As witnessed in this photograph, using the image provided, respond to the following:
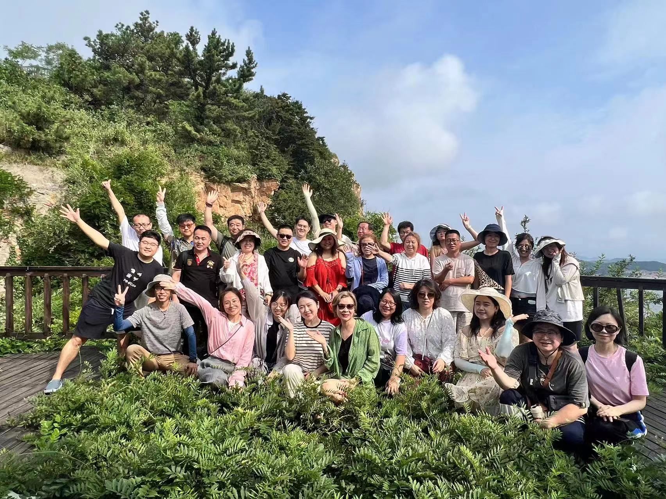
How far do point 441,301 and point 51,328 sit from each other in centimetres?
645

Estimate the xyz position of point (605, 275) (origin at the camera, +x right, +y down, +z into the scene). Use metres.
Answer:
(5.53, 0.52, 7.87)

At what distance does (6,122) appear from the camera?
1189 centimetres

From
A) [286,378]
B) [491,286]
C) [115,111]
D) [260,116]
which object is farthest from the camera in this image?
[260,116]

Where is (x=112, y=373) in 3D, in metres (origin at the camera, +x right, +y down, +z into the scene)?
(-2.33, 1.31, 4.12)

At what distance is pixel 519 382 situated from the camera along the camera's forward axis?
10.6ft

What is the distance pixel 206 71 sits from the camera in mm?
21184

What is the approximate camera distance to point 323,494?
223 centimetres

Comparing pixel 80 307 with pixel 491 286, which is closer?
pixel 491 286

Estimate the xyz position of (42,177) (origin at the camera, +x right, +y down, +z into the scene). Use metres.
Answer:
(-8.75, -2.18, 11.69)

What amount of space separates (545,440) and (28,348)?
7110 millimetres

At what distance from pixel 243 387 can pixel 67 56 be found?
21855 millimetres

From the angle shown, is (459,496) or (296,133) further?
(296,133)

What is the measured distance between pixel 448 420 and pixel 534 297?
2647mm

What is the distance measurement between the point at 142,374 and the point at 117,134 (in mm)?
13126

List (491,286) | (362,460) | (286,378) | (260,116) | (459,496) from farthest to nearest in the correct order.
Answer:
(260,116), (491,286), (286,378), (362,460), (459,496)

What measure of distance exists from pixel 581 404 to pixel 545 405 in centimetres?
25

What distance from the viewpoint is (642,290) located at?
553cm

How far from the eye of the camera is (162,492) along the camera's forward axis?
2345mm

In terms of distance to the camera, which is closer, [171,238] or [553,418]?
[553,418]

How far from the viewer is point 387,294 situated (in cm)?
428

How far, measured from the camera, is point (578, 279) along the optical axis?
4736 mm

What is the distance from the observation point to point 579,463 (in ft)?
9.47
